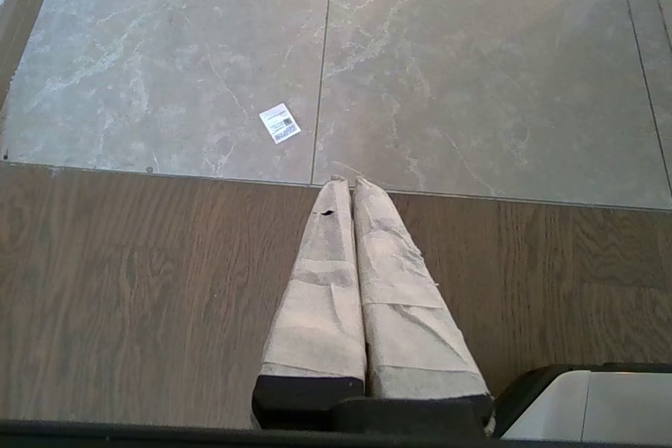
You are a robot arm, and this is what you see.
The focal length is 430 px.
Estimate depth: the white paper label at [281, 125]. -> About 78.8 cm from the camera.
